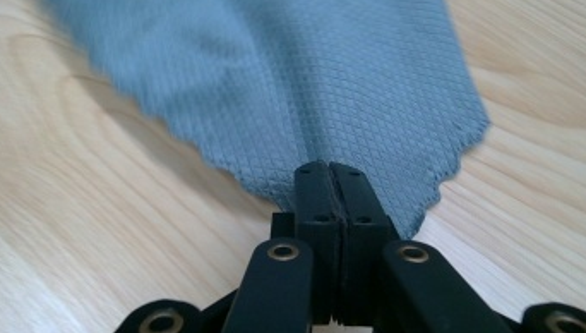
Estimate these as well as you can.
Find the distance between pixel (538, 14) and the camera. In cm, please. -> 16.9 cm
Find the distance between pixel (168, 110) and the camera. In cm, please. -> 11.8 cm
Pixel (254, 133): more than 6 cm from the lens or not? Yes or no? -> Yes
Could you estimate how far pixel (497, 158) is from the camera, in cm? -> 13.2 cm
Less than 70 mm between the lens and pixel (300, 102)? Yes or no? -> No
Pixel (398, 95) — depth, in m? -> 0.125 m
